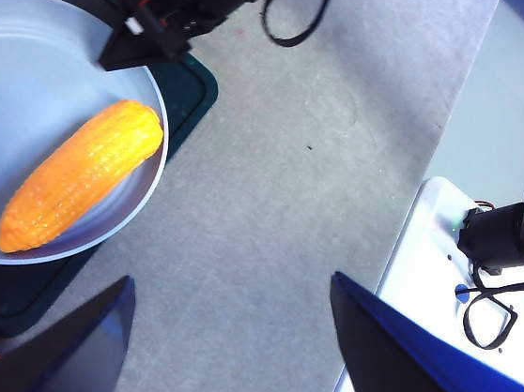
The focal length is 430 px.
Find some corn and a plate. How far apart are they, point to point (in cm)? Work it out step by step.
Corn: pixel (121, 136), depth ≈ 30.7 cm
Plate: pixel (17, 79), depth ≈ 33.6 cm
Gap in the image plane ≈ 10.1 cm
Depth gap = 33.6 - 30.7 = 2.9 cm
Total distance = √(gap in the image plane² + depth gap²) = √(10.1² + 2.9²) = 10.5 cm
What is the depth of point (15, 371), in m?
0.07
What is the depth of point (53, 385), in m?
0.08
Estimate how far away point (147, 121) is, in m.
0.32
